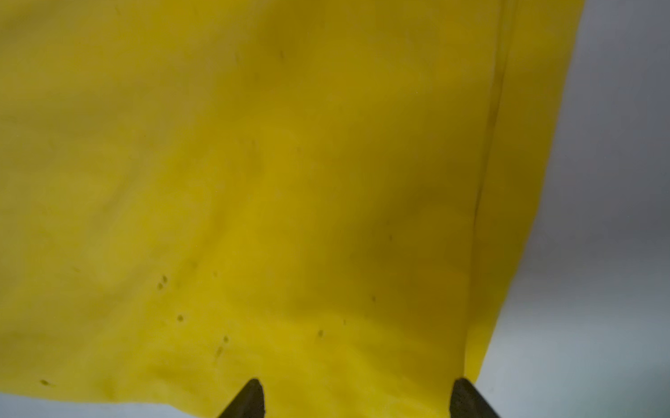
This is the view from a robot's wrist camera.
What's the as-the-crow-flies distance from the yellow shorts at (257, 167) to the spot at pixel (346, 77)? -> They're about 53 mm apart.
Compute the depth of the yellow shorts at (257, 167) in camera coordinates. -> Roughly 137 mm from the viewpoint.
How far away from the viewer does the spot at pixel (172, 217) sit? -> The spot at pixel (172, 217) sits about 143 mm away.
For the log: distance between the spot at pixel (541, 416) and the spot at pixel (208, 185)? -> 186 mm or so.
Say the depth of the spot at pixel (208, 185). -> It's roughly 139 mm from the lens.
